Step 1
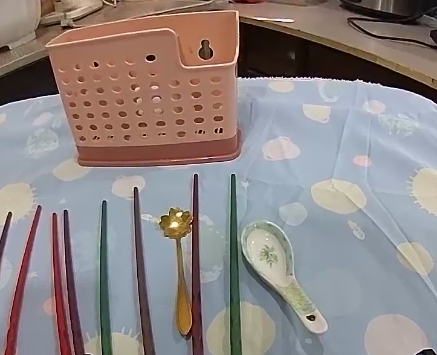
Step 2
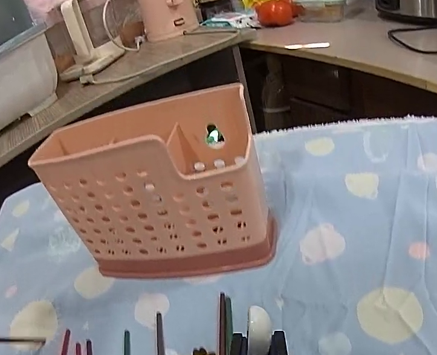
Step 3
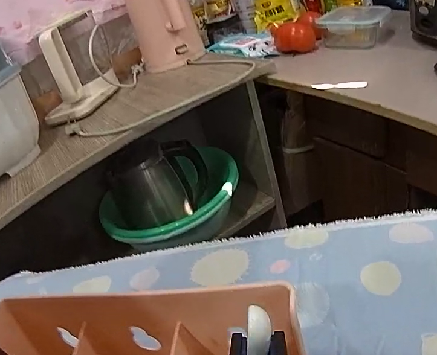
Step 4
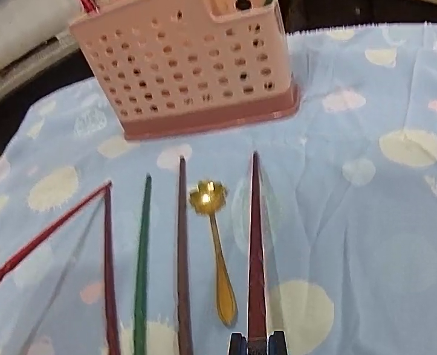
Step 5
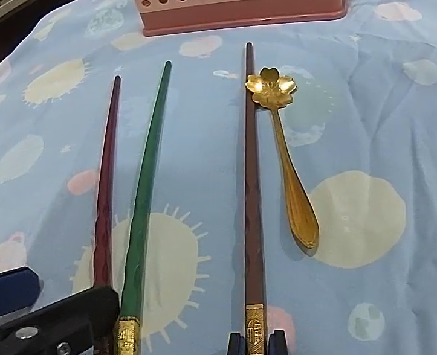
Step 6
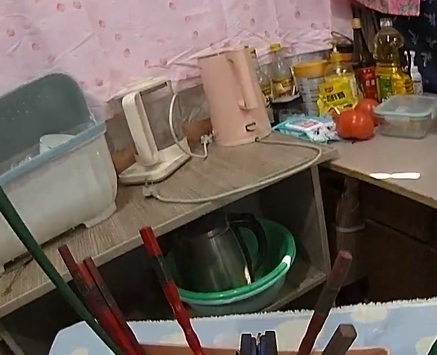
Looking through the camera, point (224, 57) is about 86.3 centimetres away.
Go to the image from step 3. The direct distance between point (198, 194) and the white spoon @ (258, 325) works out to 76.7 centimetres.
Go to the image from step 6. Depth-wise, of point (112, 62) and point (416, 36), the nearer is point (112, 62).
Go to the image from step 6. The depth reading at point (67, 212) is 69.0 centimetres.
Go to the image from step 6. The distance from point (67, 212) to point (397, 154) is 68.6 centimetres.
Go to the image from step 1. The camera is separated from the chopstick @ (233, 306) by 24.8 centimetres.
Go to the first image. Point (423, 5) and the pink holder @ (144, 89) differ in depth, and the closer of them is the pink holder @ (144, 89).
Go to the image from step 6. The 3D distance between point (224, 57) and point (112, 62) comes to 28.2 centimetres.
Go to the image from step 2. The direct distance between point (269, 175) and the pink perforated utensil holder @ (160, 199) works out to 14.7 centimetres.
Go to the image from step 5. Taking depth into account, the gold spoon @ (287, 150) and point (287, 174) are 1.6 centimetres apart.
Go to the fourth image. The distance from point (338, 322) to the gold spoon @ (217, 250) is 9.6 centimetres.
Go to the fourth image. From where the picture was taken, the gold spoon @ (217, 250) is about 24.7 centimetres away.
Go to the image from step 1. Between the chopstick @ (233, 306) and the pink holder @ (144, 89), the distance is 21.9 centimetres.
